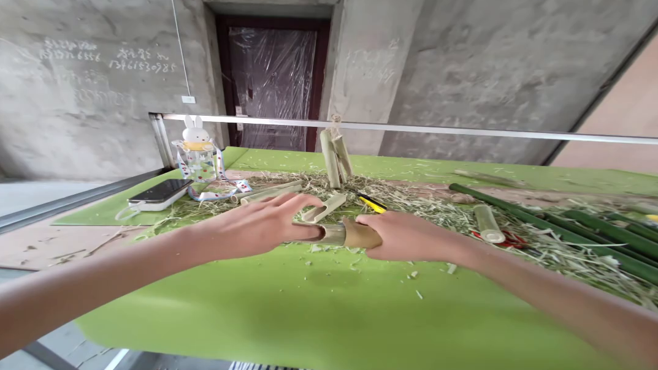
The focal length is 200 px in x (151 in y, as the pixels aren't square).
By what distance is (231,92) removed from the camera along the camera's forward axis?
6.011ft

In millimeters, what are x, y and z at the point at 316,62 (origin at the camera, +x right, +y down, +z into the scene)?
(-123, -1491, 1792)

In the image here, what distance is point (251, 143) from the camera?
217.9 cm

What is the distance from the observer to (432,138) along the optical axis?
262.6 centimetres

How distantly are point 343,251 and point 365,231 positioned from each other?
11.8 cm

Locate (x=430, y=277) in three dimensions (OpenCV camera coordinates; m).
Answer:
(0.146, 0.182, 0.314)

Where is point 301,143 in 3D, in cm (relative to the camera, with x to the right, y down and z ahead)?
(-32.6, -63.1, 219.7)

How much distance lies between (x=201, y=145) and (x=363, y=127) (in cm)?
53.3

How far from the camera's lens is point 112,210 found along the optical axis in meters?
0.371

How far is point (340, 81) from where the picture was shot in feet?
5.279

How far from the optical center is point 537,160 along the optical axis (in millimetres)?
3462

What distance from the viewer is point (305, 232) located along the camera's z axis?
213 millimetres

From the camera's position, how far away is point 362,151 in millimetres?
1885

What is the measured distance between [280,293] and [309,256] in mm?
83

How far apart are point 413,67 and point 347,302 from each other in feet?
8.562

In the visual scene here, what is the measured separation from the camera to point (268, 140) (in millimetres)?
2156
